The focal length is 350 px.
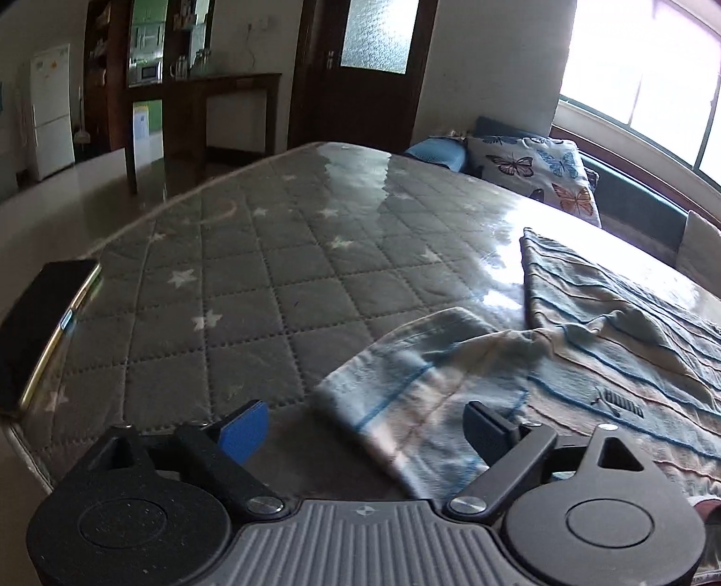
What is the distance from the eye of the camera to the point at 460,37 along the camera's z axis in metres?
1.515

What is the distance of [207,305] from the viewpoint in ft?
0.799

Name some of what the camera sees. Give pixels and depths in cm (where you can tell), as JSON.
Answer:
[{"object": "dark phone", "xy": [37, 329]}, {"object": "butterfly-print cushion", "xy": [538, 174], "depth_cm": 136.2}, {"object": "striped shirt", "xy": [597, 349], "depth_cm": 25.4}, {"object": "bright window", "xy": [644, 61]}, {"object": "small dark logo", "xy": [619, 403], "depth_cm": 20.1}]

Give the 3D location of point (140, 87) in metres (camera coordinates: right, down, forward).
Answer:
(-1.401, -1.344, 1.603)

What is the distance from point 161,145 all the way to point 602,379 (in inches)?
157.07

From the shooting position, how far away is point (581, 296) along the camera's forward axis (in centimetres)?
31.5

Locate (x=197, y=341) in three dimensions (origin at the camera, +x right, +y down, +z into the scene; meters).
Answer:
(-0.110, 0.031, 0.215)

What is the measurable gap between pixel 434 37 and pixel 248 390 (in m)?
2.118

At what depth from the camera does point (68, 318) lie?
0.204m

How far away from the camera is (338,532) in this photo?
5.0 centimetres

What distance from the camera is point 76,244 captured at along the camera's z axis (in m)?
1.598

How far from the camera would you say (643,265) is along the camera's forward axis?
45.7 centimetres

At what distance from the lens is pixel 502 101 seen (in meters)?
1.630

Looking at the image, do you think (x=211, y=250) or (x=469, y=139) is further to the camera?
(x=469, y=139)

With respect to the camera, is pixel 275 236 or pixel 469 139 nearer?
pixel 275 236

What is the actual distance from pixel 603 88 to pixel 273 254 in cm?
282.5

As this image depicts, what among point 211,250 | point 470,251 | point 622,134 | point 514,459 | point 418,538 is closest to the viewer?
point 418,538

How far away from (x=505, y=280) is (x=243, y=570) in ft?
1.090
